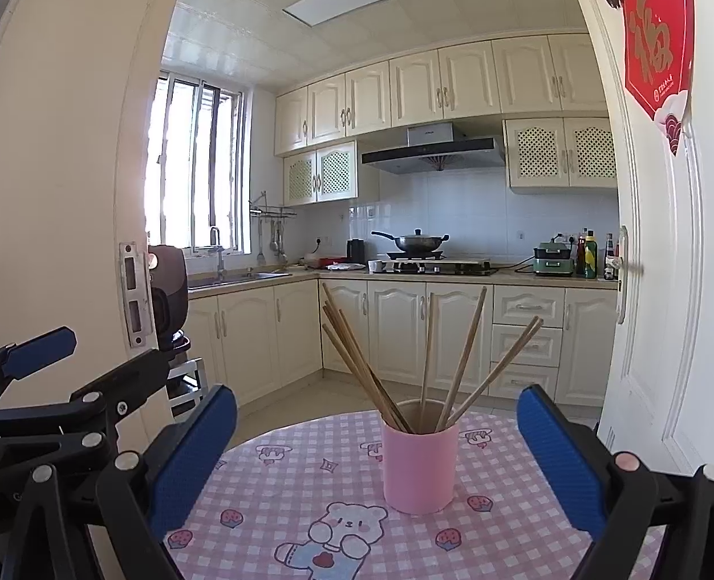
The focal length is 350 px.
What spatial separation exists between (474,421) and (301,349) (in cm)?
190.8

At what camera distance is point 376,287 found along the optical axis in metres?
2.22

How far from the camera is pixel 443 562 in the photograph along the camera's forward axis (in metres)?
0.24

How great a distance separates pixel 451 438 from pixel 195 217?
2421 mm

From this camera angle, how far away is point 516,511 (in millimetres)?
295

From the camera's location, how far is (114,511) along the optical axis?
50mm

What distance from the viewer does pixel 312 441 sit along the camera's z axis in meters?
0.49

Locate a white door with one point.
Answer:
(708, 270)

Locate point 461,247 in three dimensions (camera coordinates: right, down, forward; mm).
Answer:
(731, -302, 2399)

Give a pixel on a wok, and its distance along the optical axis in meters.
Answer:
(417, 242), 2.263 meters

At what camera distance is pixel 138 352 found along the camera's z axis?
0.42m

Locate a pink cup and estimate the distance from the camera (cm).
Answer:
[420, 470], 31.1 cm

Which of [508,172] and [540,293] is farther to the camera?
[508,172]

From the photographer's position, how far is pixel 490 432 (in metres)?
0.47

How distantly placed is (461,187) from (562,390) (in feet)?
4.95

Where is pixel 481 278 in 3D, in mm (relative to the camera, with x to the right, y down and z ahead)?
(682, -62, 1851)

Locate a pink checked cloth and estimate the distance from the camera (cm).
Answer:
(355, 555), 26.3 cm

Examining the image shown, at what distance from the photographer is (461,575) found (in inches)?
8.84

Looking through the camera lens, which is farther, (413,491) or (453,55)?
(453,55)

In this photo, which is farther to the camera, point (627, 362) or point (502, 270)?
point (502, 270)

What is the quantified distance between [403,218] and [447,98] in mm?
978
